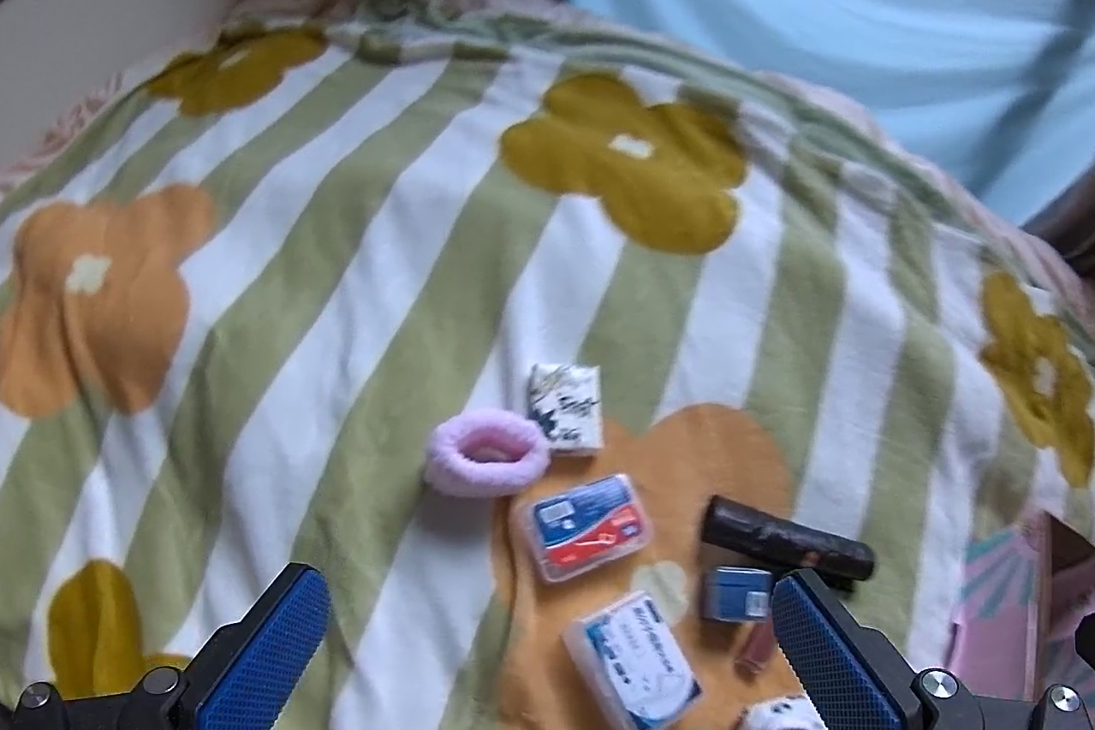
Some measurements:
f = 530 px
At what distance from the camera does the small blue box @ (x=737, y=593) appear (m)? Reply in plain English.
Along the camera's viewing axis, the small blue box @ (x=737, y=593) is 0.322 m out.
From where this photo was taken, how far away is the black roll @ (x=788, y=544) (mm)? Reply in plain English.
The z-distance from the camera to the black roll @ (x=788, y=544) is 348 mm.
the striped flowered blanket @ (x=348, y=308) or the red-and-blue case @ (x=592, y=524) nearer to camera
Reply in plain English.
Between the striped flowered blanket @ (x=348, y=308) and the red-and-blue case @ (x=592, y=524), the lens is nearest to the red-and-blue case.
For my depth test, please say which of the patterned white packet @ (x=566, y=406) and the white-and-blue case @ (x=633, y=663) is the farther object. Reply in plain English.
Between the patterned white packet @ (x=566, y=406) and the white-and-blue case @ (x=633, y=663), the object deeper in the scene is the patterned white packet.
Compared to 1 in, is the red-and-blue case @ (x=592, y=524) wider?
Yes
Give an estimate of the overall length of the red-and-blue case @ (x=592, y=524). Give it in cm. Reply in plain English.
Lengthwise, the red-and-blue case @ (x=592, y=524) comes in at around 7.9 cm.
